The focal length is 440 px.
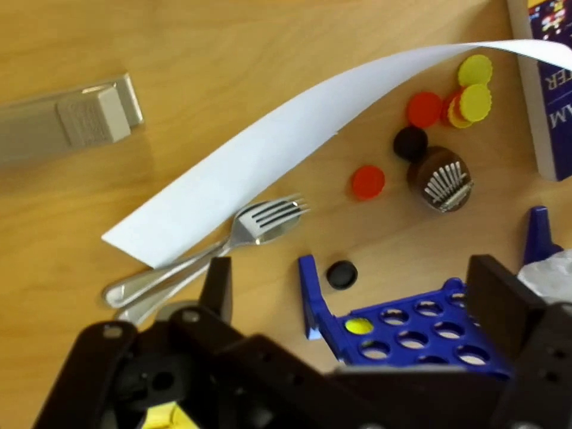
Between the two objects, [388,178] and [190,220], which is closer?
[190,220]

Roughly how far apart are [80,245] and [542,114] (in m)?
0.43

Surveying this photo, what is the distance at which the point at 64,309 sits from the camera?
1.265 feet

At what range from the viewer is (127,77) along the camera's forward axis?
0.32 meters

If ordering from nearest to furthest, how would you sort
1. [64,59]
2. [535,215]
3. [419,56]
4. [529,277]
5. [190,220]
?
[64,59], [419,56], [190,220], [529,277], [535,215]

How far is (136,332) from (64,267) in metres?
0.31

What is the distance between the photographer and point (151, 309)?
400 mm

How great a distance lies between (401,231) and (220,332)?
369 millimetres

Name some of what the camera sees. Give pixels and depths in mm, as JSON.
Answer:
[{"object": "table", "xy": [35, 238], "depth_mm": 354}, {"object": "fork", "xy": [250, 228], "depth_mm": 377}, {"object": "book", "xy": [559, 107], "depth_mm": 403}]

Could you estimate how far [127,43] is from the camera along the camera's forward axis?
316mm

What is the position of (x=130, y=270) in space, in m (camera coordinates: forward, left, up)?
(0.387, 0.139, -0.050)

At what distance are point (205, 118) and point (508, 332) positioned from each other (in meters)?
0.28

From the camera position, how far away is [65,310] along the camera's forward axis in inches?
15.21

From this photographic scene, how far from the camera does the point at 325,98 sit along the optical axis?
345 mm

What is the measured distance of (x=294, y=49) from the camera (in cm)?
35.0

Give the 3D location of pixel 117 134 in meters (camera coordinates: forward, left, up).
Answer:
(0.286, 0.112, 0.053)

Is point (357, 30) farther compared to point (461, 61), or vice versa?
point (461, 61)

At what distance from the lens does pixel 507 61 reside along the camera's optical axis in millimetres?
404
